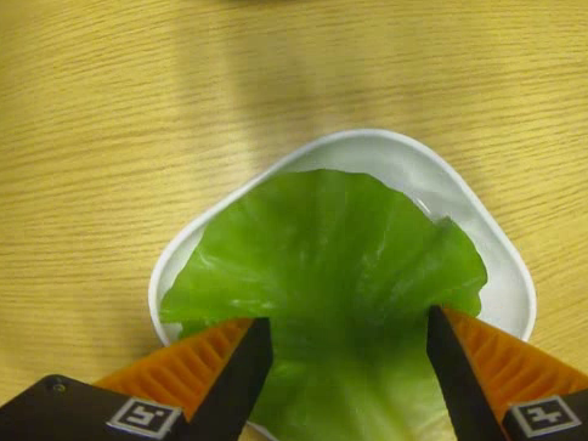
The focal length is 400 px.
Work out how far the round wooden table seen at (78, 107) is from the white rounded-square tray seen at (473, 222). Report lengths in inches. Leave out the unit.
6.9

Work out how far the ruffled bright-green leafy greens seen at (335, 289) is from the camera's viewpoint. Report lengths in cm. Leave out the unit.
13.5

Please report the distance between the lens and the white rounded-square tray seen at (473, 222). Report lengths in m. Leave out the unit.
0.144

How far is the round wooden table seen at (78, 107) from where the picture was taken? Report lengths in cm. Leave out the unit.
15.0

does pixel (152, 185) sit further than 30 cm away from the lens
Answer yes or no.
No.

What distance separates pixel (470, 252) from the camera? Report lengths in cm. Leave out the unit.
13.6

